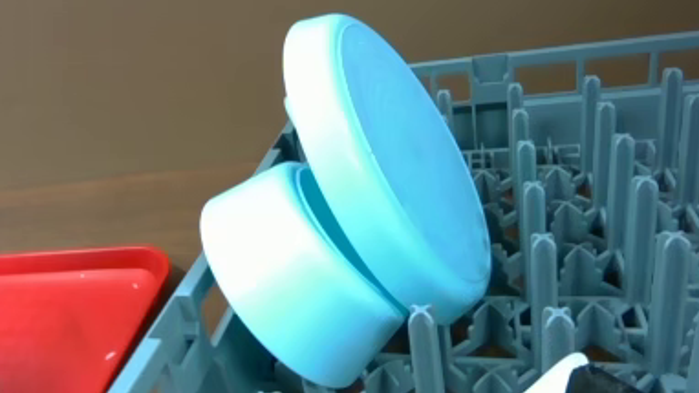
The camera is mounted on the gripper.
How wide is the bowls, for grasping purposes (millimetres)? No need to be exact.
~53 millimeters
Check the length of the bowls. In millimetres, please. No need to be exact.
~107 millimeters
